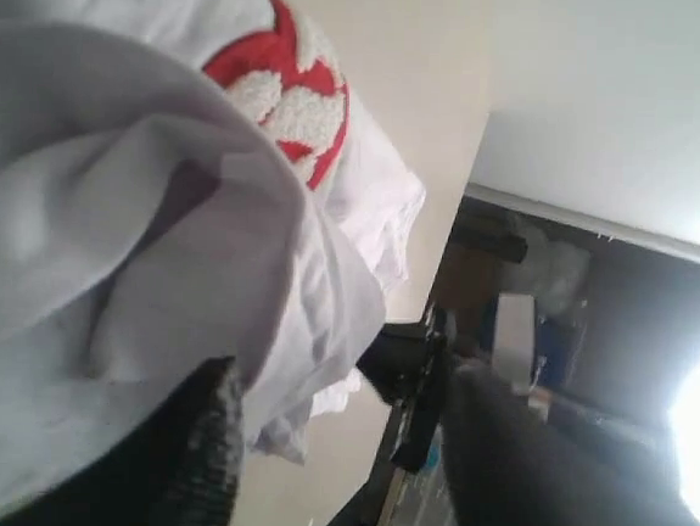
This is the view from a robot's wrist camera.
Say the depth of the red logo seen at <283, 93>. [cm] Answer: Looks like 17.2 cm.
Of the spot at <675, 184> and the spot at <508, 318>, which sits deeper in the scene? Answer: Looks like the spot at <675, 184>.
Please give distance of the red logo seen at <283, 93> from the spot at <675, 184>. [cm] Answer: Looks like 95.8 cm.
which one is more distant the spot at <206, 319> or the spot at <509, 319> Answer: Looks like the spot at <509, 319>.
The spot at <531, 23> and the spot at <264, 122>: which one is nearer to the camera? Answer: The spot at <264, 122>.
